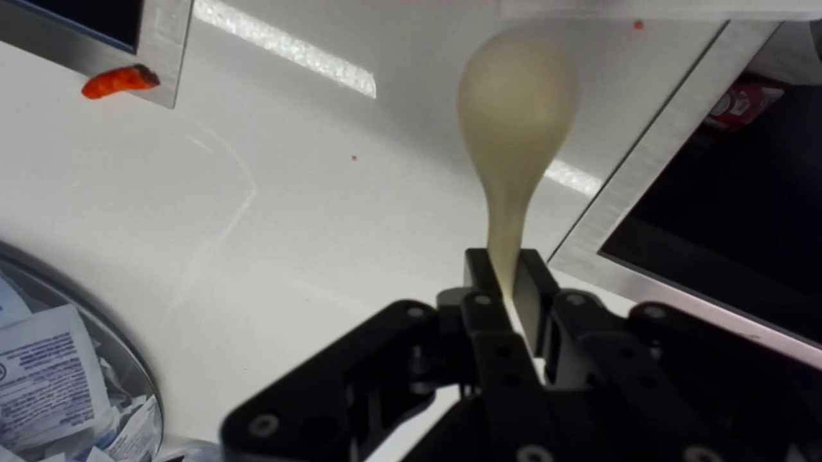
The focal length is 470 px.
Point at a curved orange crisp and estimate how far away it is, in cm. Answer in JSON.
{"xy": [132, 77], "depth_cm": 18.2}
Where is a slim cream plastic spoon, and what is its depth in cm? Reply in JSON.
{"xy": [517, 98], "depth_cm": 14.5}
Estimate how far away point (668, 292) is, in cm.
23.7
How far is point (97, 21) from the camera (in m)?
0.18
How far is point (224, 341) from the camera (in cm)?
26.3
